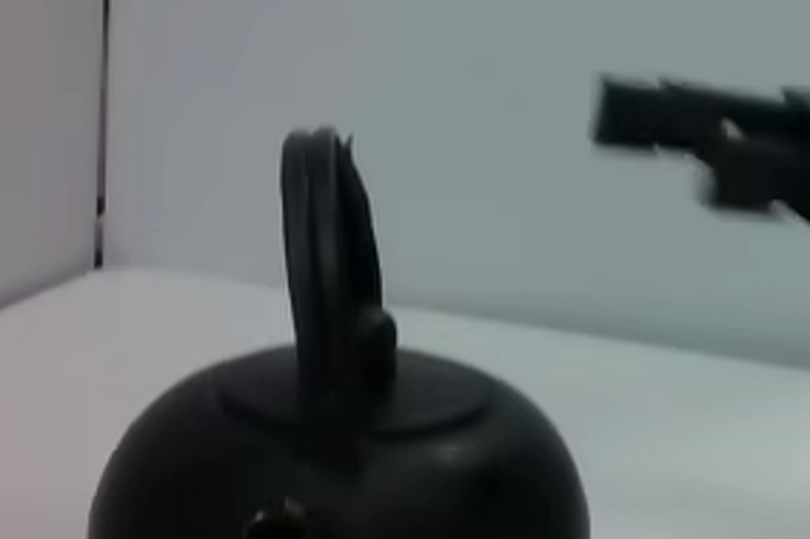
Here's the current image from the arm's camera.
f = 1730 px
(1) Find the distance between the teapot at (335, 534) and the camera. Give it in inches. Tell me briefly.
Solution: From the viewpoint of this photo, the teapot at (335, 534) is 16.2 inches away.
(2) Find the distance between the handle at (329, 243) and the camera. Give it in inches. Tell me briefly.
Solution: From the viewpoint of this photo, the handle at (329, 243) is 17.0 inches away.
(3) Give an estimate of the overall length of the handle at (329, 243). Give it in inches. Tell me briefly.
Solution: The physical length of the handle at (329, 243) comes to roughly 2.7 inches.
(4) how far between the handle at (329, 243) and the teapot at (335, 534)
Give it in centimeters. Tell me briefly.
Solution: distance from the handle at (329, 243) to the teapot at (335, 534) is roughly 7.2 centimeters
